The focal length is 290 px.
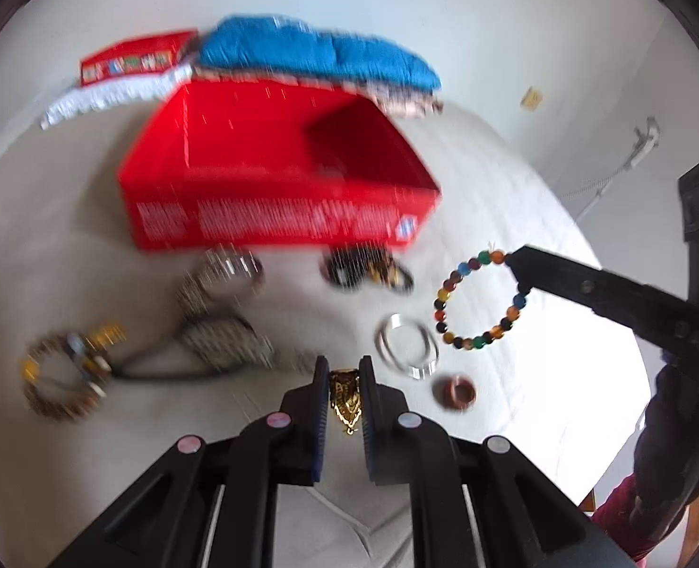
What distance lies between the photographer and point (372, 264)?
0.781ft

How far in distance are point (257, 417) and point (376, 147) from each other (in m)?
0.312

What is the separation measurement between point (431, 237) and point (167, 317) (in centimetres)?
25.7

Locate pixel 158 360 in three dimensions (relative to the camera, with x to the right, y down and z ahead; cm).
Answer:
(-12.0, 4.7, 14.9)

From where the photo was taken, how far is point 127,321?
15.3cm

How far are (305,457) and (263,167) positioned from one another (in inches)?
11.33

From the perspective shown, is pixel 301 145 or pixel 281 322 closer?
pixel 281 322

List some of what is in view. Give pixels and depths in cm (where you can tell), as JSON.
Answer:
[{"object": "silver cuff", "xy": [226, 274], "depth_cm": 19.8}, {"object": "silver bangle", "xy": [406, 347]}, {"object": "metal watch", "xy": [228, 345], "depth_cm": 16.5}, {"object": "brown bead bracelet", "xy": [63, 378]}, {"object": "gold pendant", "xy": [345, 401], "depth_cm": 11.8}, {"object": "open red box", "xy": [276, 184], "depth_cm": 17.5}]

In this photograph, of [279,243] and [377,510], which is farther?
[279,243]

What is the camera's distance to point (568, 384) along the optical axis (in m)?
0.250

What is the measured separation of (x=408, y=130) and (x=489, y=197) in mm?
189

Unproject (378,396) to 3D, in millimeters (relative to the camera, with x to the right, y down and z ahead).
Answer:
(10, 37, 91)

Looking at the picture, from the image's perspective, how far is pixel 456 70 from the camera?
2.277 ft

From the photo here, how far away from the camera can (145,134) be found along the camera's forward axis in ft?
0.555

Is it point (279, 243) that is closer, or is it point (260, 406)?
point (260, 406)

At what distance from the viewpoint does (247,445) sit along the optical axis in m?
0.064

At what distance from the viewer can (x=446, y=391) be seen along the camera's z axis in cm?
19.7

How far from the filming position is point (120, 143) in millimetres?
246
